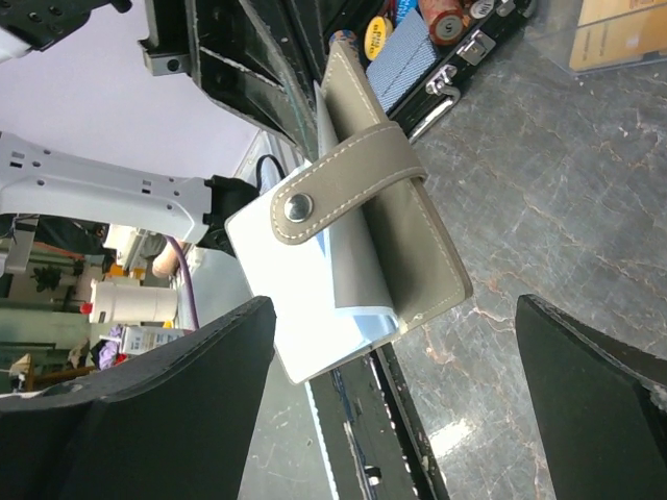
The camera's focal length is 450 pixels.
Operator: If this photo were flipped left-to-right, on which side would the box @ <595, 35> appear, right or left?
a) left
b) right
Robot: a
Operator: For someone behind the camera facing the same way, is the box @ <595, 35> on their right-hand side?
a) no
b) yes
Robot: b
